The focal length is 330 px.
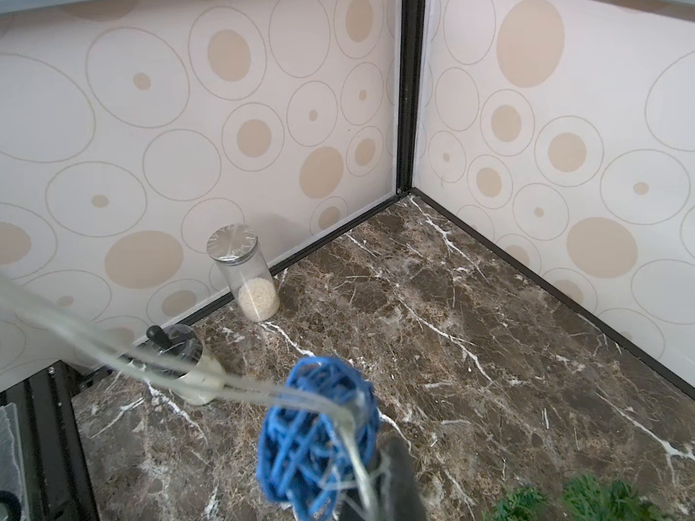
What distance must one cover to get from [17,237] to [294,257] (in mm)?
404

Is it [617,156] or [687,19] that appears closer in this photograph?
[687,19]

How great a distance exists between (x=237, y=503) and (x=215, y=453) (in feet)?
0.225

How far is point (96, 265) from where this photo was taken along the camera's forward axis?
51.8 cm

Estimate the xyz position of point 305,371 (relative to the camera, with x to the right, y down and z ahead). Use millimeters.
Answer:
(-13, 34, 108)

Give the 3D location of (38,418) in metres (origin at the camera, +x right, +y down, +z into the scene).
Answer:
(-0.433, 0.211, 0.506)

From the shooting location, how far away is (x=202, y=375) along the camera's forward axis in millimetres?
455

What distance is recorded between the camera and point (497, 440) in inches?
16.58

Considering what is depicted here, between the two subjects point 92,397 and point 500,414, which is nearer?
point 500,414

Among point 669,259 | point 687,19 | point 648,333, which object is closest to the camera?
point 687,19

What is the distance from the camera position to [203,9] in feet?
1.402

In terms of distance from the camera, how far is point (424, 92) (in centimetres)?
66.1

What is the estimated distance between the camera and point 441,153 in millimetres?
694

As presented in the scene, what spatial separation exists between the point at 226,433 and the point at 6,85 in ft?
1.429

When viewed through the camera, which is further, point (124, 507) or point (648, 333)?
point (648, 333)

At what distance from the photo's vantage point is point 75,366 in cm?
58.4

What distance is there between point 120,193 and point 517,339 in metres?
0.626

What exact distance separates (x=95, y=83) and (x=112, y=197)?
13.4cm

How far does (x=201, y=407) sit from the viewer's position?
493 millimetres

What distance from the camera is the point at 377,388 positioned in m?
0.483

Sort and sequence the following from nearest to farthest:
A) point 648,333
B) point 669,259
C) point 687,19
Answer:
point 687,19, point 669,259, point 648,333

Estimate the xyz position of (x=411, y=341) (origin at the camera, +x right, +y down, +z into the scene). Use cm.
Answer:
(11.0, 12.5, 52.8)

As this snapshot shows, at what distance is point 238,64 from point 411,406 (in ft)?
1.686
